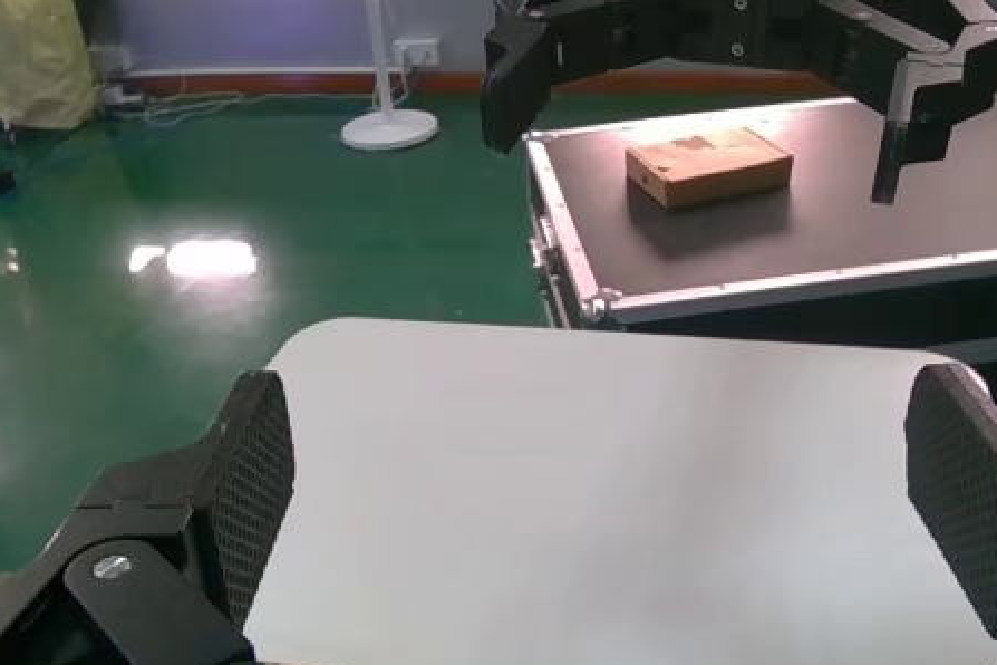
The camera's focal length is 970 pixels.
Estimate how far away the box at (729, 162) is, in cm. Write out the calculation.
Physical size ≈ 27.8 cm
Endpoints: (632, 182), (785, 152)
Apparent size = √((785 - 632)² + (182 - 152)²) = 156 px
Depth = focal length × physical size / apparent size = 970 × 27.8 / 156 = 172.9 cm
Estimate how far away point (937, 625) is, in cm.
56.6
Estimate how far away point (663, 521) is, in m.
0.65
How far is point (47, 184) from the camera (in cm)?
326.2
